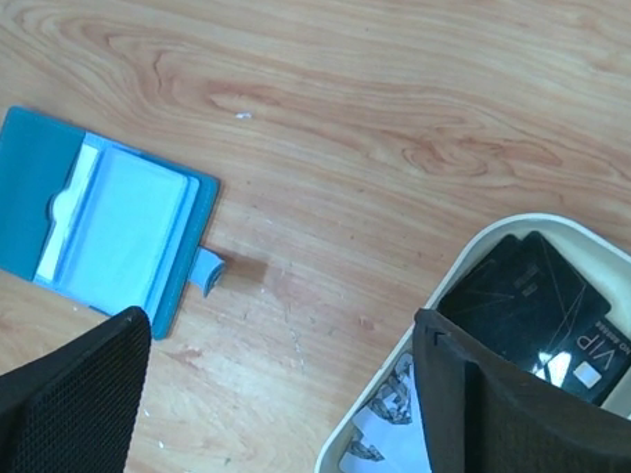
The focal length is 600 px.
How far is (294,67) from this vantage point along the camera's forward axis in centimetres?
35.3

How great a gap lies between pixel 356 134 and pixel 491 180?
3.12 inches

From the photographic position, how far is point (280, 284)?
34.7 cm

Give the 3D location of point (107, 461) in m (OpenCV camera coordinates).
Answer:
(-0.041, 0.044, 0.116)

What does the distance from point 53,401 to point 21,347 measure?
13.32 inches

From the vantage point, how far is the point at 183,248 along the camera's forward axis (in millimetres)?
355

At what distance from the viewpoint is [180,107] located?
14.57 inches

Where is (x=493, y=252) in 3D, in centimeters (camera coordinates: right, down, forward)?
(9.1, 0.8, 30.8)

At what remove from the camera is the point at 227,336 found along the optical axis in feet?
1.157

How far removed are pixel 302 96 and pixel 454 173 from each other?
0.099 m

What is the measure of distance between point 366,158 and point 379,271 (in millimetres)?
65

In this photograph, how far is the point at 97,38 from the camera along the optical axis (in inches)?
15.28

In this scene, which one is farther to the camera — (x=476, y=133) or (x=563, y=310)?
(x=476, y=133)

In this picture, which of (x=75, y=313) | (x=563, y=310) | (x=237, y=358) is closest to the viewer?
(x=563, y=310)

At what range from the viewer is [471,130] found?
326 millimetres

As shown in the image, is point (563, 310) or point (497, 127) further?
point (497, 127)

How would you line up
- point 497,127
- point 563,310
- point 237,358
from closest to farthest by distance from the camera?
point 563,310 < point 497,127 < point 237,358

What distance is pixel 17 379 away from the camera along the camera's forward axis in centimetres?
9.5

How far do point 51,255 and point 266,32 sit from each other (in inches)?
7.66

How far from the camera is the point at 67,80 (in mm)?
392

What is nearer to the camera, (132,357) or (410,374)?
(132,357)

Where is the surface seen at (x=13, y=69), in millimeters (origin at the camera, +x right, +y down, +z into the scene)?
(-207, -114, 403)

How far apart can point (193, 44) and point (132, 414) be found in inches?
11.41
